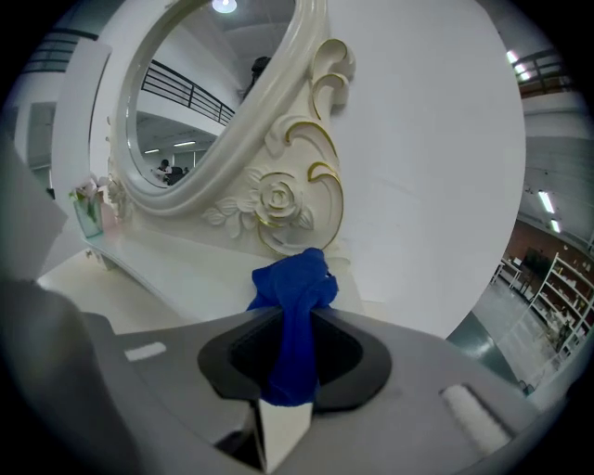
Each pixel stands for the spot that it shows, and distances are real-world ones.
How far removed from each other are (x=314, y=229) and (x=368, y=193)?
8.3cm

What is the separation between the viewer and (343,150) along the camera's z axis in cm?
14.3

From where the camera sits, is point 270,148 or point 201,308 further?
point 270,148

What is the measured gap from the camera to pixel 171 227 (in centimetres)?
22.2

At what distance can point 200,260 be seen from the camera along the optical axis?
196 millimetres

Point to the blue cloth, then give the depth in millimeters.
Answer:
(298, 277), 112 millimeters

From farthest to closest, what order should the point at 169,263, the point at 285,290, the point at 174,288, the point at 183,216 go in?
the point at 183,216 → the point at 169,263 → the point at 174,288 → the point at 285,290

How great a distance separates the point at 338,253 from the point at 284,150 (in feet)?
0.490

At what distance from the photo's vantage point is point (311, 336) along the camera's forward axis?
8.9 cm

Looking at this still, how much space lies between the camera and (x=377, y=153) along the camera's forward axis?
0.139 m

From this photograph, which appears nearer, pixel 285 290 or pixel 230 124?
pixel 285 290

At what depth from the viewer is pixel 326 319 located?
0.081 metres

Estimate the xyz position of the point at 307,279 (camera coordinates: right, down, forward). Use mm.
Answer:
(8, 34, 110)

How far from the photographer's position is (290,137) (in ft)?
0.471

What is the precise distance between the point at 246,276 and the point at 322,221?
0.413 feet

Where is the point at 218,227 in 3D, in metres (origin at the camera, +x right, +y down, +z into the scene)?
(-0.128, -0.016, 0.210)

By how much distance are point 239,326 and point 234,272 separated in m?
0.129

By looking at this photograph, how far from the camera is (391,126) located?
124 mm
